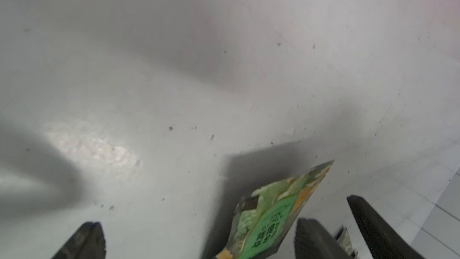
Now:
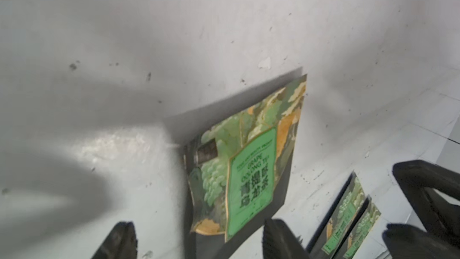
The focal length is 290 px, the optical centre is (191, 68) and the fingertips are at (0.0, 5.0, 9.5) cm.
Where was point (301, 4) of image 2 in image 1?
[322, 89]
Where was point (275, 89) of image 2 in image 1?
[298, 157]
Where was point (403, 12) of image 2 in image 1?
[403, 95]
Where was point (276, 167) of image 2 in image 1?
[284, 222]
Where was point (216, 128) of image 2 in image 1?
[263, 188]
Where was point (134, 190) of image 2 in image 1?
[183, 217]
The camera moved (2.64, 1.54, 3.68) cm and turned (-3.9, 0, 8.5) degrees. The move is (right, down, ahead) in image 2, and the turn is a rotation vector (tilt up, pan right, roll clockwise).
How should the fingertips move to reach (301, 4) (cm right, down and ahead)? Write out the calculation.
Same point in image 1: (322, 89)
Lens distortion: small, but non-square pixels can throw off triangulation
Depth by eye ≈ 12.9 cm
Right of the camera ≈ 4.9 cm
Down from the camera ≈ -2.6 cm
Offset = (right, down, depth) - fingertips = (4.9, -2.6, 12.9) - (0.0, 5.0, 9.5) = (4.9, -7.6, 3.4) cm
Between the fingers? no
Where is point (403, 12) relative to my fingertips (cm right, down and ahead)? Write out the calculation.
Same point in image 1: (403, 95)
Lens distortion: small, but non-square pixels can throw off triangulation
Depth by eye ≈ 20.8 cm
Right of the camera ≈ 15.2 cm
Down from the camera ≈ -3.8 cm
Offset = (right, down, depth) - fingertips = (15.2, -3.8, 20.8) - (0.0, 5.0, 9.5) = (15.2, -8.8, 11.3) cm
Between the fingers? no
